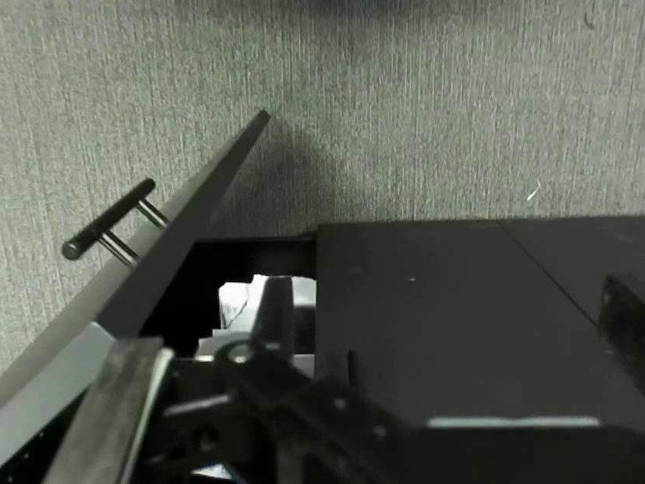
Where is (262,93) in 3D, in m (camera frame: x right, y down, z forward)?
(-0.110, -0.272, 1.047)

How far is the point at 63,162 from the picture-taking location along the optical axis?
110.3 cm

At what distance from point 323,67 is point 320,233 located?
0.986 ft

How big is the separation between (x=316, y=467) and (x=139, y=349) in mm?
43

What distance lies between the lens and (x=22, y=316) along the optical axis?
121.4 cm

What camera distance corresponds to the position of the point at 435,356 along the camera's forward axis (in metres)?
0.590

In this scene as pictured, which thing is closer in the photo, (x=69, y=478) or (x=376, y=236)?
(x=69, y=478)

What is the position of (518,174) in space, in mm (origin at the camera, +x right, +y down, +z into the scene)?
(379, -131, 1076)

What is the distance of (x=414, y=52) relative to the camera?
3.317 ft

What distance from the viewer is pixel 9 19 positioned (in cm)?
101.8

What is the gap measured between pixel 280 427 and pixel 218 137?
1026mm

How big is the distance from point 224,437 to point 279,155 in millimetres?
990

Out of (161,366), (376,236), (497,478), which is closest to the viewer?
(497,478)

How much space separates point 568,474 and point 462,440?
0.016 m

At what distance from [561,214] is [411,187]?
0.306 m

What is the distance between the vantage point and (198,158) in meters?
1.091

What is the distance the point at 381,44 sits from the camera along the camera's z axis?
39.73 inches

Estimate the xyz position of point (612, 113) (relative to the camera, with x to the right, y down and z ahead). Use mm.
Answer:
(542, -241, 1033)

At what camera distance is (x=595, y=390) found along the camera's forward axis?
52.7 centimetres

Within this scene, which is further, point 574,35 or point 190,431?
point 574,35

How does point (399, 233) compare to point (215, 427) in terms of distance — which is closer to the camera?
point (215, 427)

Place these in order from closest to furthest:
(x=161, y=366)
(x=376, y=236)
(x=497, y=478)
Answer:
(x=497, y=478) → (x=161, y=366) → (x=376, y=236)

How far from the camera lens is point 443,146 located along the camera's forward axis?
106.5cm
